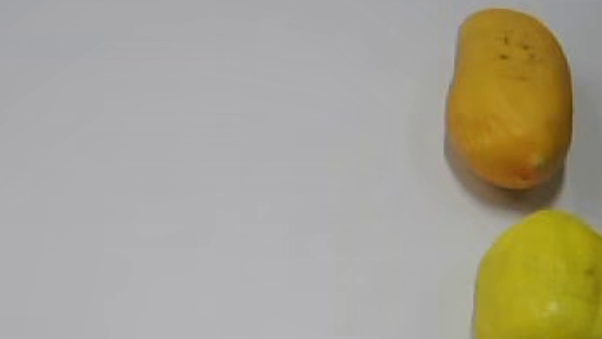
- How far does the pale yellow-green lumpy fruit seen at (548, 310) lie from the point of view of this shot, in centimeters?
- roughly 34.8 cm
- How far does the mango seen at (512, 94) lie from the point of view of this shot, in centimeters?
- roughly 43.4 cm
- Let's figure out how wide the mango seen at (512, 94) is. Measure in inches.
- roughly 2.6 in
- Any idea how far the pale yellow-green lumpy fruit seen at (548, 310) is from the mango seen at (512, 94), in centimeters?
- roughly 13.8 cm
